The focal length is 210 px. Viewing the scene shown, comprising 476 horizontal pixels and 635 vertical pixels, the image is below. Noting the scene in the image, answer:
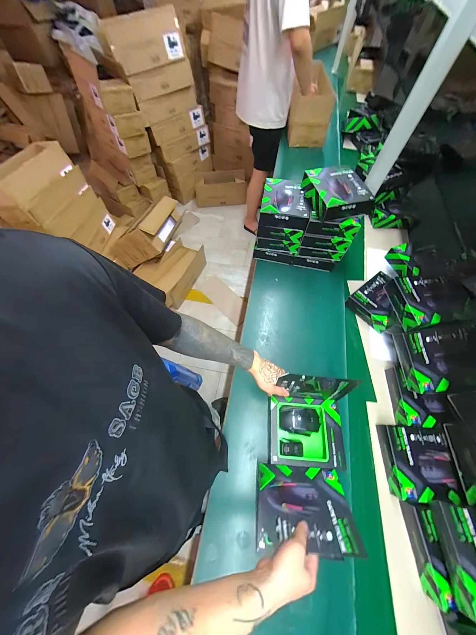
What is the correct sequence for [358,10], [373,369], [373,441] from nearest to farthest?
[373,441] < [373,369] < [358,10]

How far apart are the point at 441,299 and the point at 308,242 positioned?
40.8 cm

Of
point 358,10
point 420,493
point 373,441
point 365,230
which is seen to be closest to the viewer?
point 420,493

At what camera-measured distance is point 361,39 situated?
149.6cm

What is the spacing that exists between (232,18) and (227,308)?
1.661 meters

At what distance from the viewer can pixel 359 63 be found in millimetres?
1385

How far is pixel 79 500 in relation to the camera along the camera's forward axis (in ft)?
0.611

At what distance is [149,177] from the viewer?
172.7cm

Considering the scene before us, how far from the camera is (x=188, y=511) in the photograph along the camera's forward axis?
1.195 ft

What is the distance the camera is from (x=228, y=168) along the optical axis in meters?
1.915

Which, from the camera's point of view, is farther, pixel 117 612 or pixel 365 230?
pixel 365 230

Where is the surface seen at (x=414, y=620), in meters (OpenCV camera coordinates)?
(0.374, 0.643, 0.454)

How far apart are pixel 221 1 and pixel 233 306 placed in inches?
71.83

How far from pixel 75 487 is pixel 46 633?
82 mm

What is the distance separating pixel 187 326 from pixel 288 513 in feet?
1.365

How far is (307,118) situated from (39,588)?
1623mm

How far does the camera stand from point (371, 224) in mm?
919

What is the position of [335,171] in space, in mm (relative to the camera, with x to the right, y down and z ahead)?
(306, -458, 674)

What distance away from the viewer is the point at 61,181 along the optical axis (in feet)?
4.005

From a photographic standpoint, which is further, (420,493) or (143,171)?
(143,171)

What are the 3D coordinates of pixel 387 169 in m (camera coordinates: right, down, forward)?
(0.419, -0.416, 0.600)

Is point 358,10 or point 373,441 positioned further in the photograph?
point 358,10

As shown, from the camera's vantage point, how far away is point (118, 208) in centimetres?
168.6
